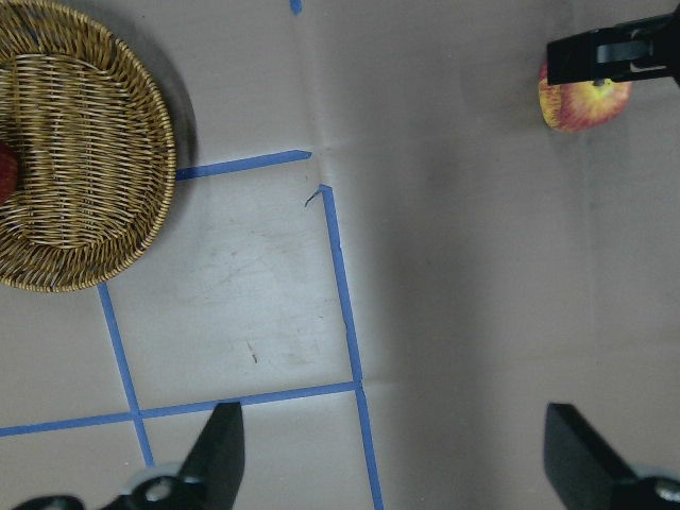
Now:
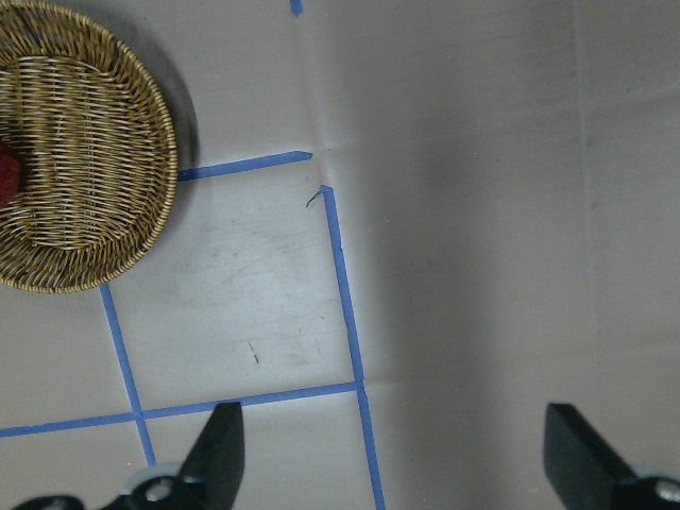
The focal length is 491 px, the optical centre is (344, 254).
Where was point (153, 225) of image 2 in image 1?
[151, 224]
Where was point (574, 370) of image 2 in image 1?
[572, 370]
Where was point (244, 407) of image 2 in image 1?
[244, 407]
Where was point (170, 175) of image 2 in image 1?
[168, 174]
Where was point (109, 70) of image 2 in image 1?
[108, 68]
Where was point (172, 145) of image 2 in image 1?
[170, 143]
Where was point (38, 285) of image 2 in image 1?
[35, 284]
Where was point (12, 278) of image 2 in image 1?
[9, 277]
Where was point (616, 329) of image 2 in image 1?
[615, 329]
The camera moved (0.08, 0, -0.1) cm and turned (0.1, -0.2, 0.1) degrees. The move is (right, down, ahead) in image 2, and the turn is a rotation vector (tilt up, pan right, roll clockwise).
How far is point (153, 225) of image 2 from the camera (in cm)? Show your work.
In image 1: (151, 224)
Lens distortion: small
Corrected for the turn = (151, 224) rotated by (-0.1, 0.2, -0.1) degrees = (153, 225)
Disparity in x = 153 - 153 = 0 px, too small to triangulate
Estimated depth ≈ 44.1 cm
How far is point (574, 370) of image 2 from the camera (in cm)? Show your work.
In image 1: (572, 370)
Lens distortion: small
Corrected for the turn = (572, 370) rotated by (-0.1, 0.2, -0.1) degrees = (574, 371)
Disparity in y = 371 - 370 = 1 px, too small to triangulate
Estimated depth ≈ 49.2 cm
